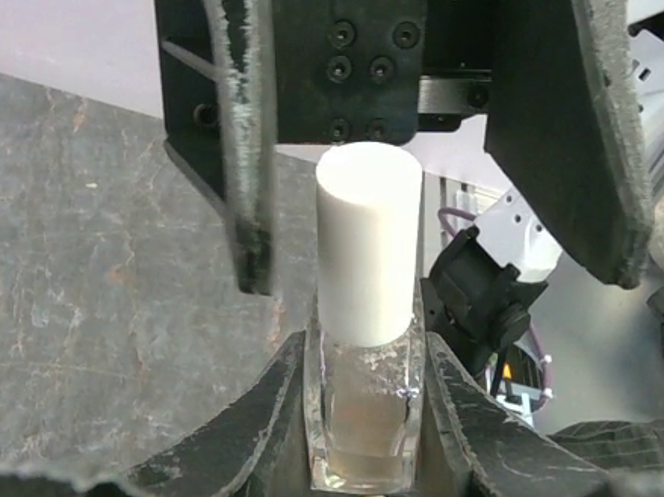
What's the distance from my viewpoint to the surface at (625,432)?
53.1 centimeters
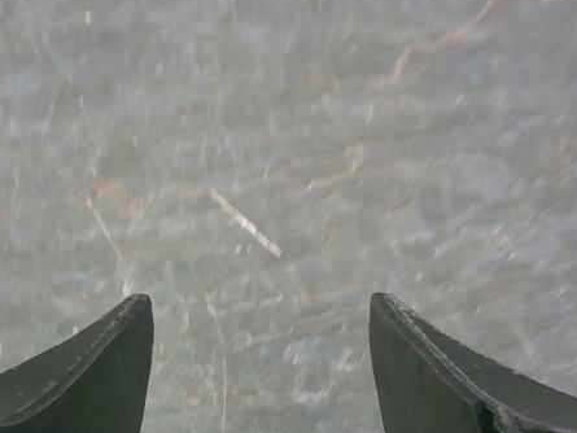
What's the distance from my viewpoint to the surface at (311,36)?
46.9 centimeters
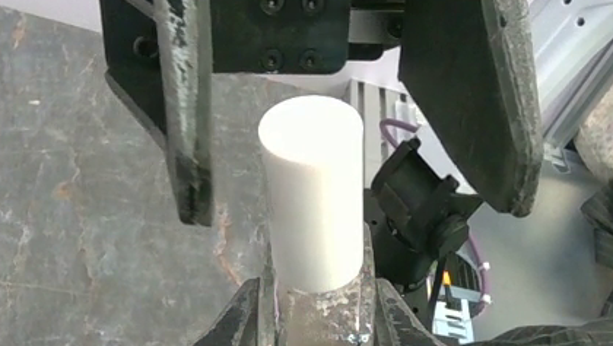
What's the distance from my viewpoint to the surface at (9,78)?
66.6 centimeters
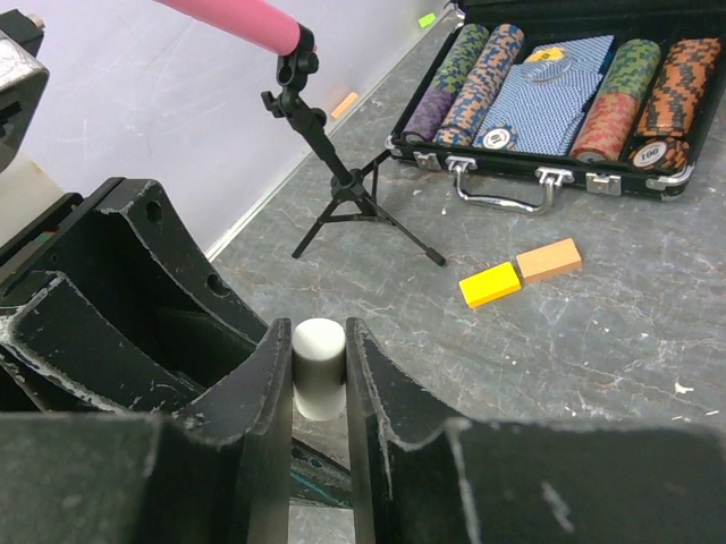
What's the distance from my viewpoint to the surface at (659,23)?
50.5 centimeters
